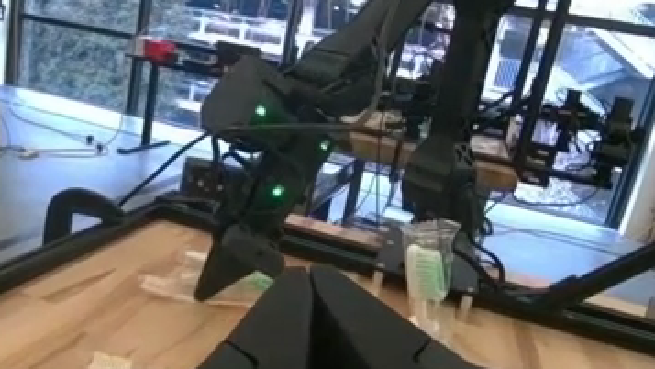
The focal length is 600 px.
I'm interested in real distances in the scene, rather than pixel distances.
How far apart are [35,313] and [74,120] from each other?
4801 millimetres

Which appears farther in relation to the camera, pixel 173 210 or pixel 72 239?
pixel 173 210

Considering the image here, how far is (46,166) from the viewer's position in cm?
383.7

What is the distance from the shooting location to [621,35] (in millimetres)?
4242

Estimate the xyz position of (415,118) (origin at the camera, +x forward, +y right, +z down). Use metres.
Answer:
(2.110, 0.297, -0.229)

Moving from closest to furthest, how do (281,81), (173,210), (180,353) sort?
1. (180,353)
2. (281,81)
3. (173,210)

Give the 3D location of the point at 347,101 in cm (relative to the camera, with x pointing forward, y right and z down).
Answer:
(55.3, 1.7, -7.6)

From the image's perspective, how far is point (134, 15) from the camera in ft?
15.674

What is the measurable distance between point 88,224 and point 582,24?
4291 millimetres

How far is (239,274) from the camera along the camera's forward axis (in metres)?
0.573

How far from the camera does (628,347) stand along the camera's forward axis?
0.715 meters

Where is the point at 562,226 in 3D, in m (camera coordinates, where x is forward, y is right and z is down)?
(4.476, 1.667, 0.304)

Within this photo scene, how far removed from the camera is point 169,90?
4.720 m

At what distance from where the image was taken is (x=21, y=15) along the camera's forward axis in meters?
4.943

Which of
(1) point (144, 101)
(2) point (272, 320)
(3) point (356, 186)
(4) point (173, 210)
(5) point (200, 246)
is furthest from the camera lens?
(1) point (144, 101)

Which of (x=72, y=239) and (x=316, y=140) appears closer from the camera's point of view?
(x=316, y=140)

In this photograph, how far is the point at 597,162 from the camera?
2.000 m

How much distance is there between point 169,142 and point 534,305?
433.4cm

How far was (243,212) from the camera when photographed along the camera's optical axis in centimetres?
54.8

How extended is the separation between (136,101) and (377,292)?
4479 millimetres

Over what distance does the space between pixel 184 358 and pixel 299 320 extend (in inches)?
17.16

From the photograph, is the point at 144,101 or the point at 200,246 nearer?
the point at 200,246

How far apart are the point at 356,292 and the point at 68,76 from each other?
5.441m
